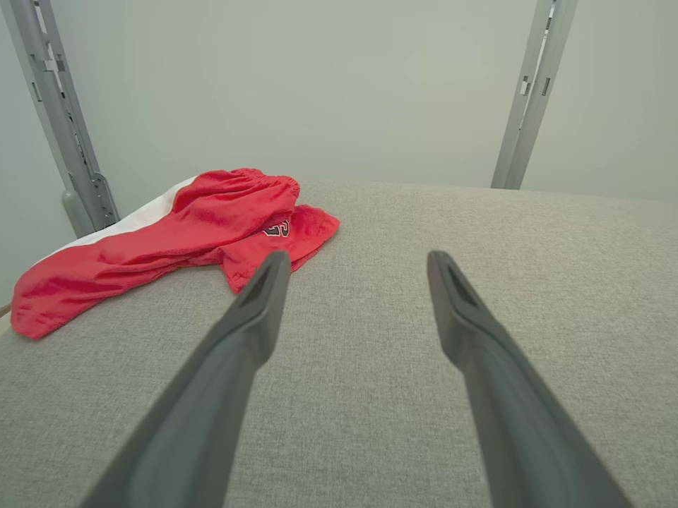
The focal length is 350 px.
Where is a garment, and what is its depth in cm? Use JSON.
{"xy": [226, 217], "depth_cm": 32.9}
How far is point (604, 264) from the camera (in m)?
0.34
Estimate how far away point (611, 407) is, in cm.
21.5
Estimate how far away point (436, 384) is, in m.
0.23
